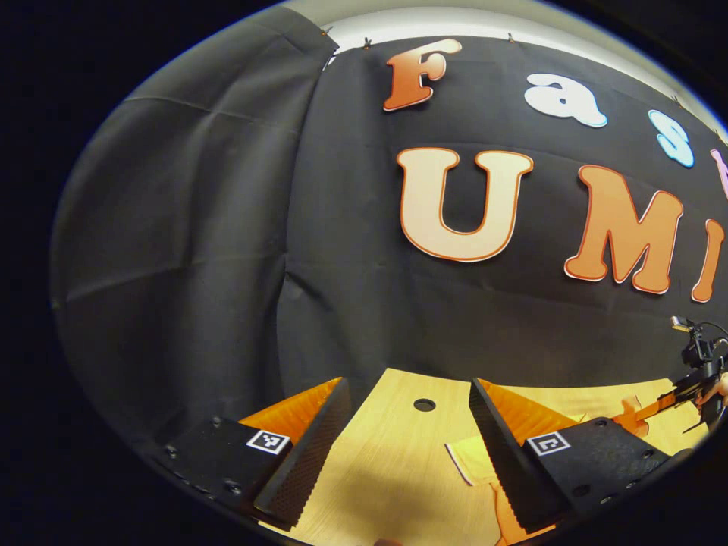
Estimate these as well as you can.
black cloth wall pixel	(229,227)
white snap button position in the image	Can't see any white snap button.
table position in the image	(394,454)
